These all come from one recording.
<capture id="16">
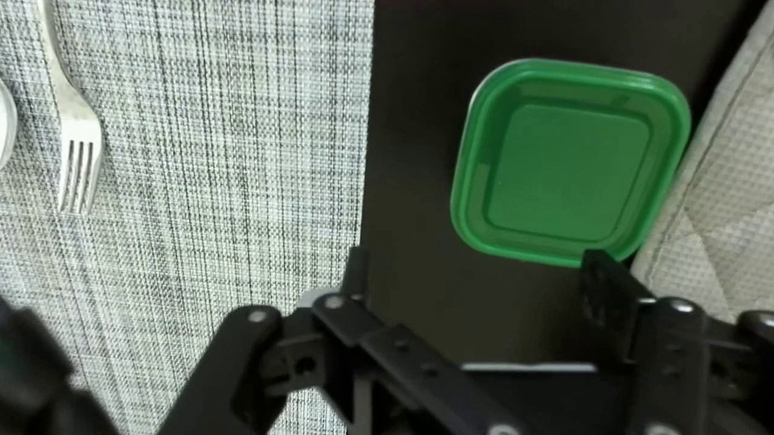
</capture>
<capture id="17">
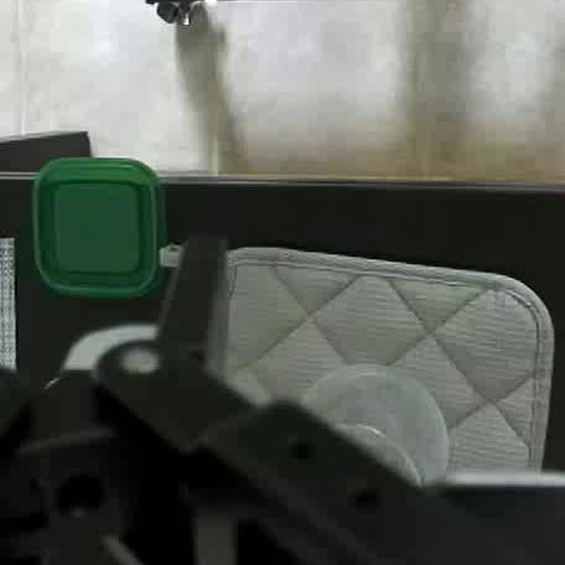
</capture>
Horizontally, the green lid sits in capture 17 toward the left.
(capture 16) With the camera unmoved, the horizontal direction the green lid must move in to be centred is left.
